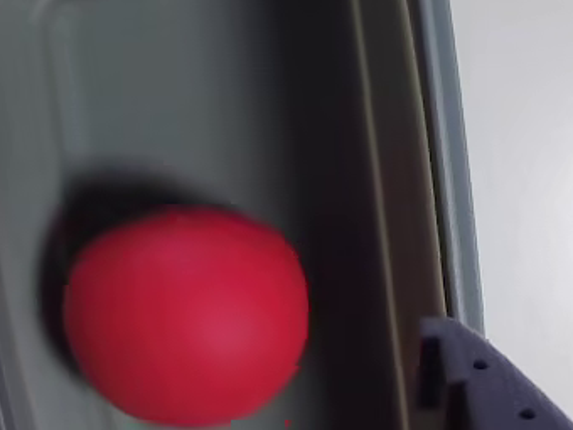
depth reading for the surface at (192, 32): 25.4 cm.
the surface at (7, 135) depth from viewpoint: 22.2 cm.
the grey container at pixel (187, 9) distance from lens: 25.4 cm.
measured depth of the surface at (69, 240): 25.3 cm.
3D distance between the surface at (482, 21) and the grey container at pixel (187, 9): 8.6 cm.
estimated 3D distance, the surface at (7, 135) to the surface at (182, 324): 6.7 cm.
